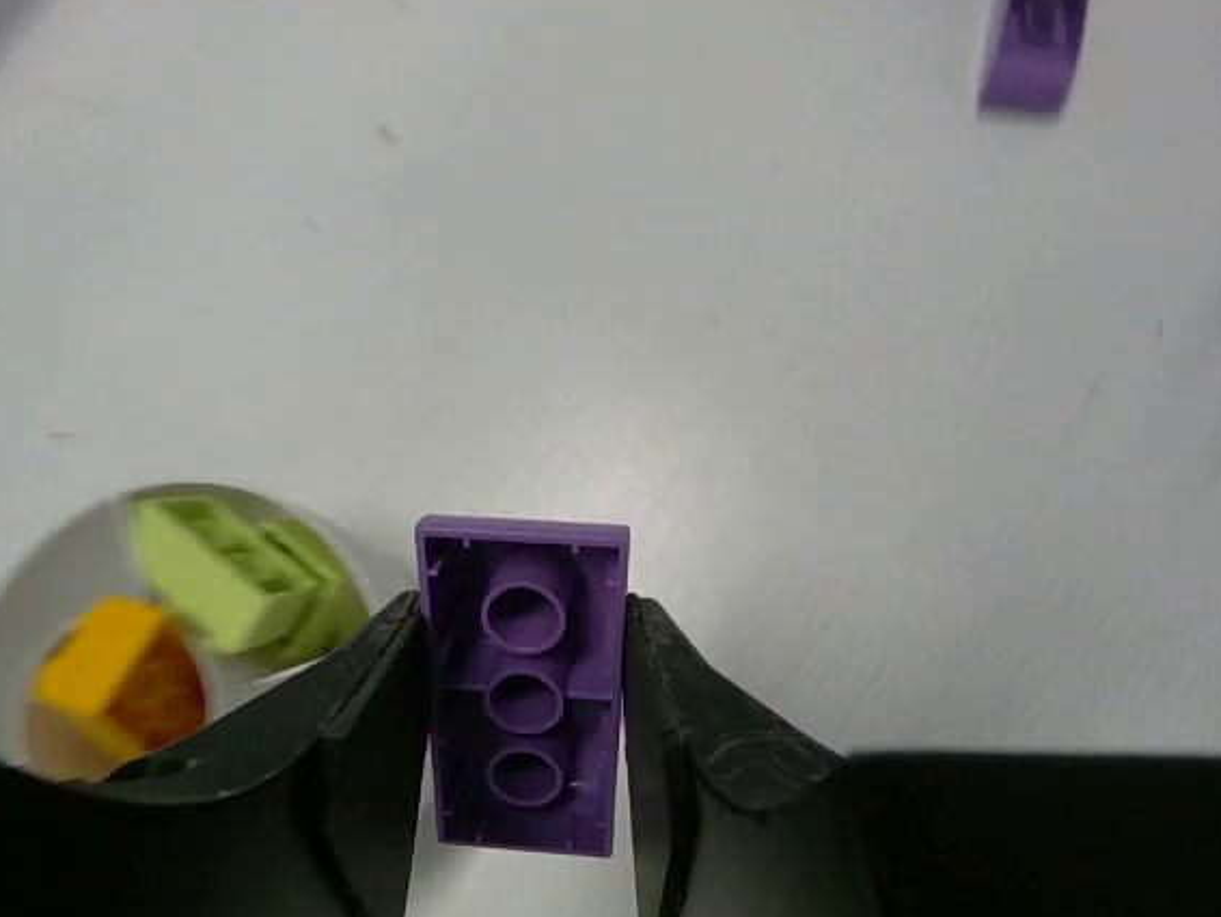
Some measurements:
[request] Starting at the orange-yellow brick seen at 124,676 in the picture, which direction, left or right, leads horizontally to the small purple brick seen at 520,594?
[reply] Right
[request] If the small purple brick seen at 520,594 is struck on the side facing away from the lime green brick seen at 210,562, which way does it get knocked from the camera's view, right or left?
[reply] Left
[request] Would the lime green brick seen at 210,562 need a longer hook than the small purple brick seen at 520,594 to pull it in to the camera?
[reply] Yes
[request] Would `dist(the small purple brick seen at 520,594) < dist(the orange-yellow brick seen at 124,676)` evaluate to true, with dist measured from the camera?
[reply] Yes
